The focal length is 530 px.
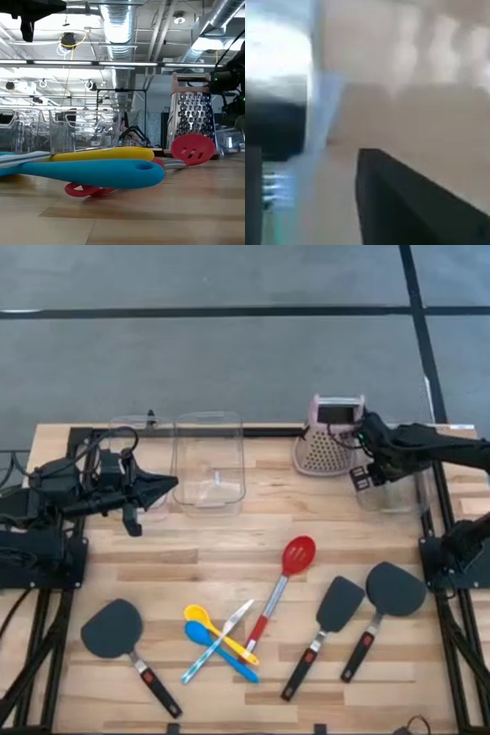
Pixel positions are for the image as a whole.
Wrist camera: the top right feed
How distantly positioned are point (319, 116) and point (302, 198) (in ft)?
0.072

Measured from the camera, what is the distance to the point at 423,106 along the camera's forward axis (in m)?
0.148

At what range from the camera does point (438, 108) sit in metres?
0.150

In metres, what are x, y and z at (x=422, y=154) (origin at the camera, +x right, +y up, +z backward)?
(0.014, -0.008, -0.151)

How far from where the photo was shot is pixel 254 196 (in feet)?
0.273

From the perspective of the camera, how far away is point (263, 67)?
4.35 inches

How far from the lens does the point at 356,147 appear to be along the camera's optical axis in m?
0.143

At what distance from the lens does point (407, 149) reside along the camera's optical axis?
0.149m

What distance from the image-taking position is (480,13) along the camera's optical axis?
14.9cm

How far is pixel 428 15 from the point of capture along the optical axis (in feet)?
0.469

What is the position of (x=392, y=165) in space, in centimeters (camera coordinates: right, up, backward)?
(0.4, -0.7, -9.5)

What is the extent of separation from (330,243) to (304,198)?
1.5 cm

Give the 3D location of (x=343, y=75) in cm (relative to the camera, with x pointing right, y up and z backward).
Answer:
(-0.7, 1.2, -13.8)

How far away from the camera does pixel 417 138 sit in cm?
15.0
